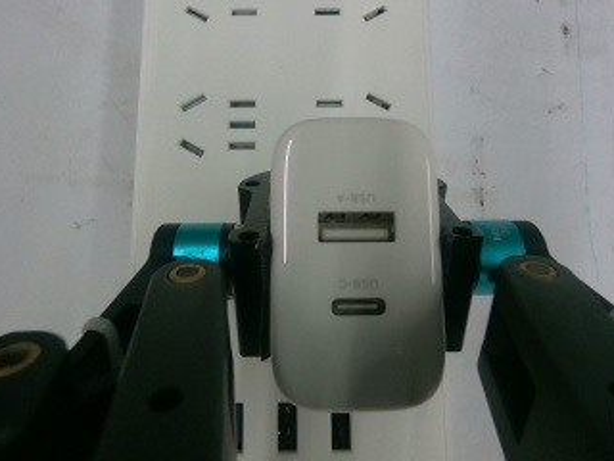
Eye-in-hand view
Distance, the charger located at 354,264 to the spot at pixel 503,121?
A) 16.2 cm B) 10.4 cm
B
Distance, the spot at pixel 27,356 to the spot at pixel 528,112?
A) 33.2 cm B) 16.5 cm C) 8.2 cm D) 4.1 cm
B
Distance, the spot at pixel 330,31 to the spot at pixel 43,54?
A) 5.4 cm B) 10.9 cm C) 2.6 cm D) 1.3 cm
B
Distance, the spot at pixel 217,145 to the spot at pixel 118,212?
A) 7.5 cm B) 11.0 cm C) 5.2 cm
C
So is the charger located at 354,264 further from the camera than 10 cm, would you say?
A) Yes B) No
B
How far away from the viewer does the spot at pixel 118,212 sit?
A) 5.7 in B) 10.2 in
A
